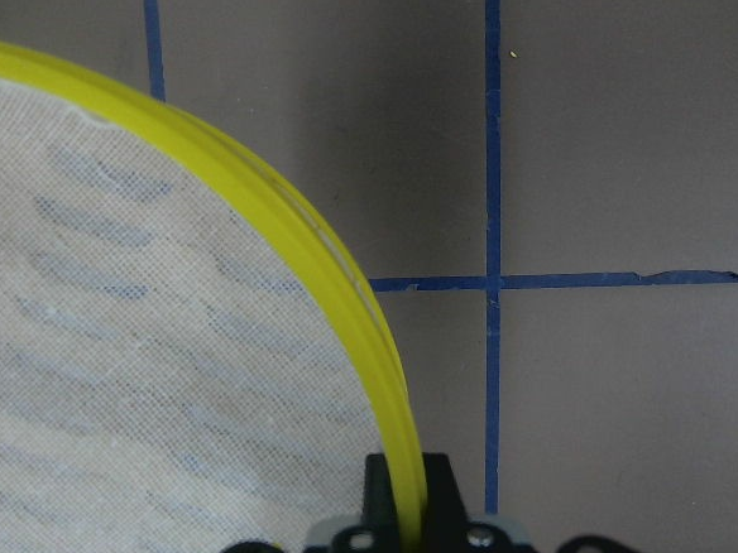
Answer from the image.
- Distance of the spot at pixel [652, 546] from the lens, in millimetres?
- approx. 454 millimetres
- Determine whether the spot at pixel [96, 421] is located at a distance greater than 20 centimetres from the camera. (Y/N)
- N
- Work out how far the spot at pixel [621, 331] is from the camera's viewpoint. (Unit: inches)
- approx. 16.8 inches
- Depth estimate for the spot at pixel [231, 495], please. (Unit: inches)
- approx. 6.3 inches
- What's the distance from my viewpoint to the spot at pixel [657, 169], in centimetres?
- approx. 40.9 centimetres
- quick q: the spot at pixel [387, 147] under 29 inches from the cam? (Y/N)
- Y
